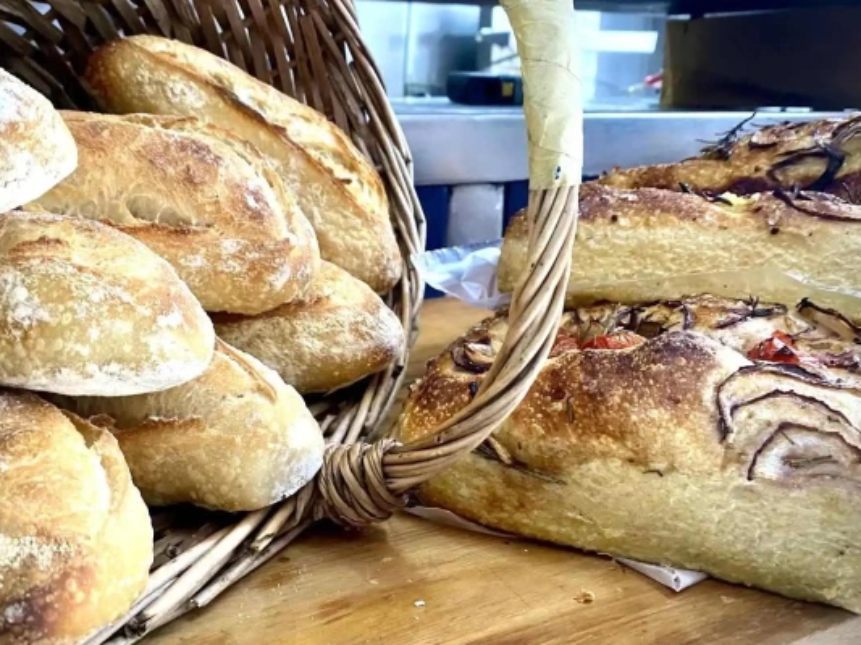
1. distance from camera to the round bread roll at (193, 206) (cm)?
76.1
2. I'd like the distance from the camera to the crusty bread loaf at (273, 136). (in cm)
84.8
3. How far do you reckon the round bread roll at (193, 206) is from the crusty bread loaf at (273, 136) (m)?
0.103
